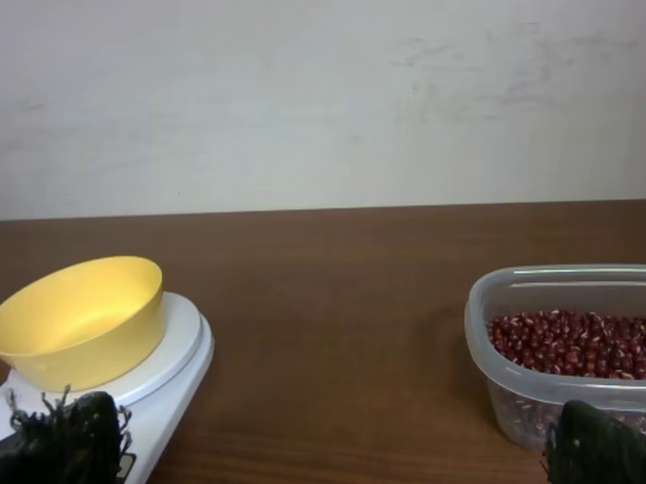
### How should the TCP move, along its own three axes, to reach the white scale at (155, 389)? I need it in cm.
left 13.0; down 14.7; forward 17.6

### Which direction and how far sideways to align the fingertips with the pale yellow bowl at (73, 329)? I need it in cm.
left 21.7

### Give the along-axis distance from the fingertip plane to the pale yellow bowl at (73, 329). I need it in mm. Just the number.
234

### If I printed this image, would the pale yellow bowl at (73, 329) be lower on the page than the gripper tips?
No.

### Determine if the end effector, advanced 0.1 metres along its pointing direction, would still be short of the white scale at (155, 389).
Yes.

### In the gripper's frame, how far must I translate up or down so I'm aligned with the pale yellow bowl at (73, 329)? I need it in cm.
down 13.8

